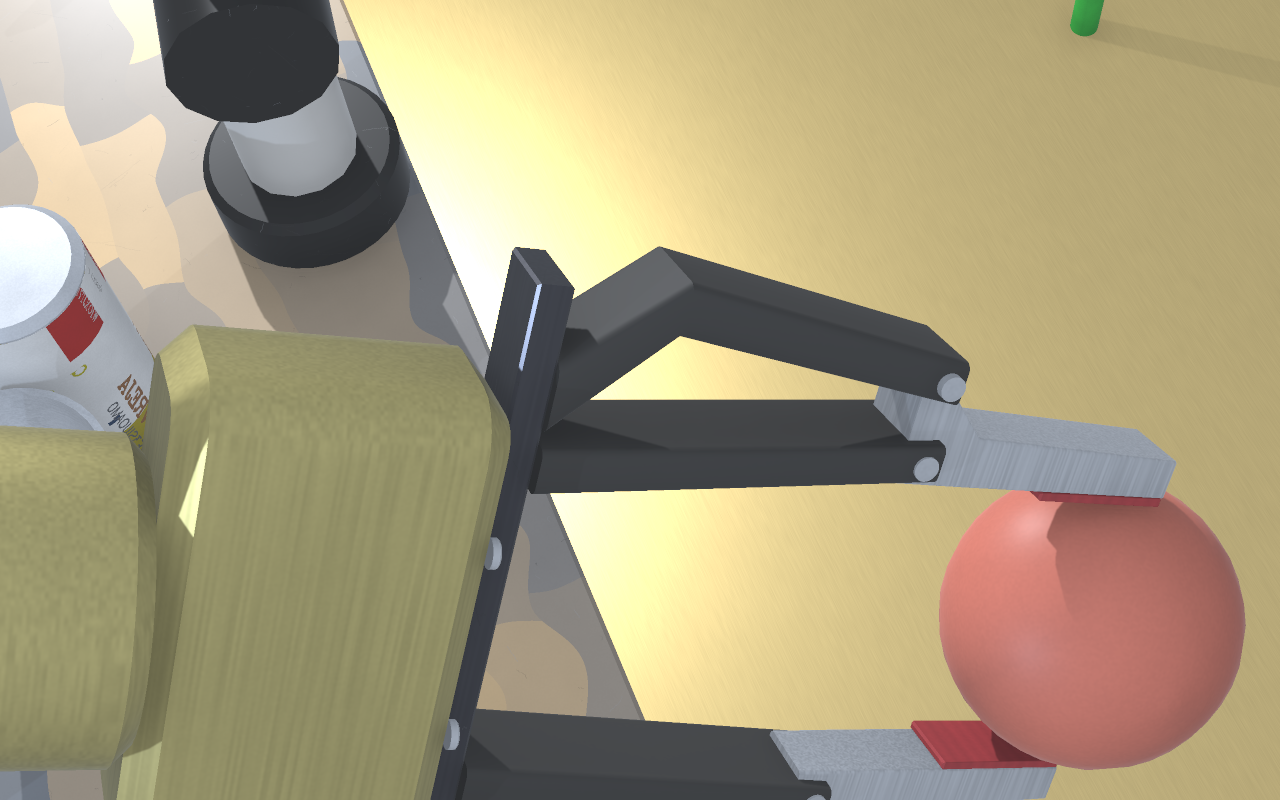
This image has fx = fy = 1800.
| measured depth of pixel [236, 115] (cm) | 75.1 |
| direct distance the can located at [67, 323]–the ball located at [1091, 627] (cm) | 50.4 |
| range pixel [236, 115] to pixel [990, 541] (cm) | 50.0 |
